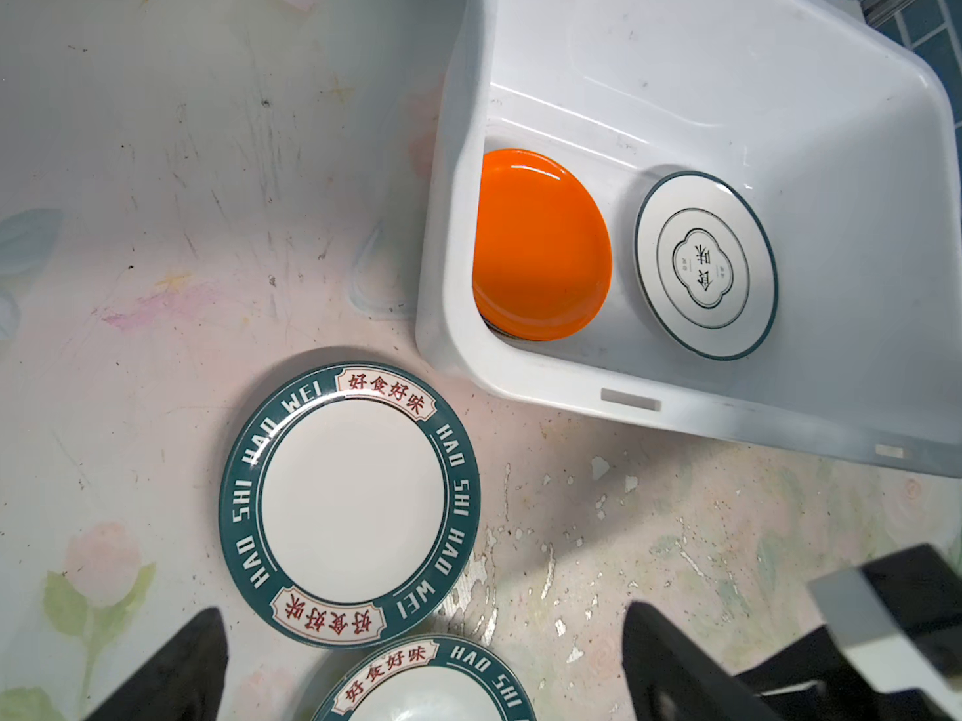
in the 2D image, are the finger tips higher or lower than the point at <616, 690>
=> higher
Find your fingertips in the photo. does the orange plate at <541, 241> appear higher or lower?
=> higher
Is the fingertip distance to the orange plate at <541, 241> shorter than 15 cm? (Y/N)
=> N
